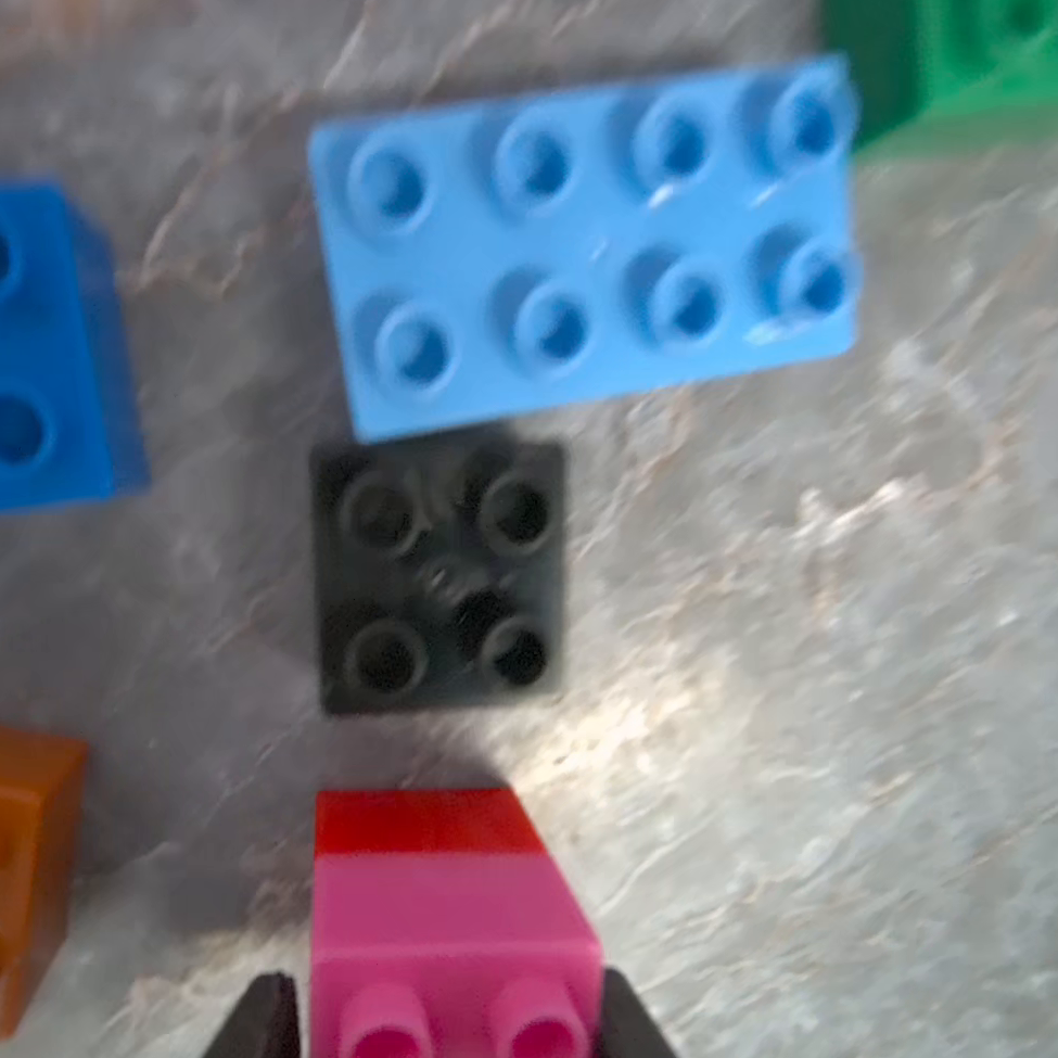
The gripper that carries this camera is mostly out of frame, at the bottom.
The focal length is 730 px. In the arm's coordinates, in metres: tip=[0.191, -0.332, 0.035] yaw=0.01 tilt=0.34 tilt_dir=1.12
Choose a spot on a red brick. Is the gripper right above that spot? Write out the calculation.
Red brick: pixel (419, 825)
Spot straight below the gripper: (422, 1013)
Offset right in the image ≈ 0.002 m
Offset up in the image ≈ 0.019 m
Image right, in the arm's axes = (cos(yaw), sin(yaw)) = (cos(0.01), sin(0.01)) = (1.000, 0.010)
Image up, in the arm's axes = (-sin(yaw), cos(yaw)) = (-0.010, 1.000)
Move = offset right * image right + offset up * image up = 0.002 * (1.000, 0.010) + 0.019 * (-0.010, 1.000) = (0.002, 0.019) m
Target = tip + move = (0.191, -0.332) + (0.002, 0.019) = (0.193, -0.313) m
Length of the move = sqrt(0.002^2 + 0.019^2) = 0.019 m
Lined up (within 0.02 m)? 0.019 < 0.02, so yes
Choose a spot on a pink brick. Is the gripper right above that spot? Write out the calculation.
Pink brick: pixel (453, 1041)
Spot straight below the gripper: (422, 1013)
Offset right in the image ≈ 0.001 m
Offset up in the image ≈ 0.009 m, after correcting for the viewing angle (in raw pixels, the point is below the landing spot)
Image right, in the arm's axes = (cos(yaw), sin(yaw)) = (cos(0.01), sin(0.01)) = (1.000, 0.010)
Image up, in the arm's axes = (-sin(yaw), cos(yaw)) = (-0.010, 1.000)
Move = offset right * image right + offset up * image up = 0.001 * (1.000, 0.010) + 0.009 * (-0.010, 1.000) = (0.001, 0.009) m
Target = tip + move = (0.191, -0.332) + (0.001, 0.009) = (0.192, -0.323) m
Length of the move = sqrt(0.001^2 + 0.009^2) = 0.009 m
Lined up (within 0.02 m)? 0.009 < 0.02, so yes
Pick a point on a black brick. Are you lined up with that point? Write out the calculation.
Black brick: pixel (443, 580)
Spot straight below the gripper: (422, 1013)
Offset right in the image ≈ 0.004 m
Offset up in the image ≈ 0.053 m
Image right, in the arm's axes = (cos(yaw), sin(yaw)) = (cos(0.01), sin(0.01)) = (1.000, 0.010)
Image up, in the arm's axes = (-sin(yaw), cos(yaw)) = (-0.010, 1.000)
Move = offset right * image right + offset up * image up = 0.004 * (1.000, 0.010) + 0.053 * (-0.010, 1.000) = (0.003, 0.053) m
Target = tip + move = (0.191, -0.332) + (0.003, 0.053) = (0.194, -0.279) m
Length of the move = sqrt(0.003^2 + 0.053^2) = 0.053 m
Lined up (within 0.02 m)? 0.053 >= 0.02, so no
